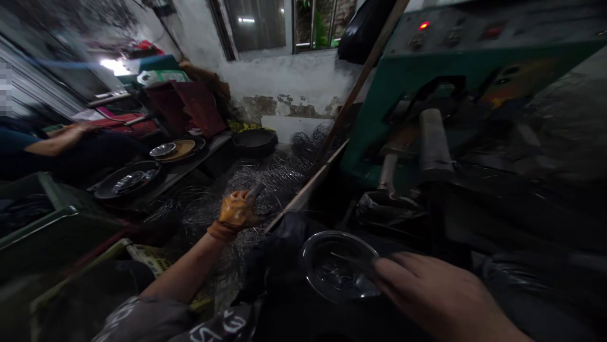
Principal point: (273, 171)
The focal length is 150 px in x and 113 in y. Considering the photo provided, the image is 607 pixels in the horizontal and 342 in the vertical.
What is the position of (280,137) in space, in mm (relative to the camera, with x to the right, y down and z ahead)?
(75, -515, 1680)

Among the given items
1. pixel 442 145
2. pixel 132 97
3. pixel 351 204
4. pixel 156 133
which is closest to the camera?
pixel 442 145

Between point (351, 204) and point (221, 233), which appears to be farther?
point (351, 204)

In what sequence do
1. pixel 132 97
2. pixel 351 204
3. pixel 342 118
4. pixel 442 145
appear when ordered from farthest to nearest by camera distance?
pixel 132 97 → pixel 351 204 → pixel 342 118 → pixel 442 145

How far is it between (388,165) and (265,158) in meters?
0.949

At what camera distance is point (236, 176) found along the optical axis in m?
1.347

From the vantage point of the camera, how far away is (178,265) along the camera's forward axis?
11.44 inches

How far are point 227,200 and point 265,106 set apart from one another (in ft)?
4.752

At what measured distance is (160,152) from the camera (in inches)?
44.30

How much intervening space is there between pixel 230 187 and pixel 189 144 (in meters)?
0.593

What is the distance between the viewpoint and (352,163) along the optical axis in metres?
0.806

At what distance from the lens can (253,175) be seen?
127.6 centimetres

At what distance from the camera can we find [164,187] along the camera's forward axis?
1.021 metres

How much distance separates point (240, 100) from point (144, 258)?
1.729 meters

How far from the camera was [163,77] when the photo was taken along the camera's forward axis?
98.7 cm

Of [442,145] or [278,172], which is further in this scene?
[278,172]

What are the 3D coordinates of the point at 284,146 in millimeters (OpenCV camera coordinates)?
(111, -365, 1643)

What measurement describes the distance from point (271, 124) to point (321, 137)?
0.738m

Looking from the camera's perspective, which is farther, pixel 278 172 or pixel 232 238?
pixel 278 172

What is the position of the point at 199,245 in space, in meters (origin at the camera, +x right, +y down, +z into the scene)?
(-0.157, 0.207, 0.311)

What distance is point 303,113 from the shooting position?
1.371m

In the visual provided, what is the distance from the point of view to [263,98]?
138.4cm

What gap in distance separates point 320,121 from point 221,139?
920 millimetres
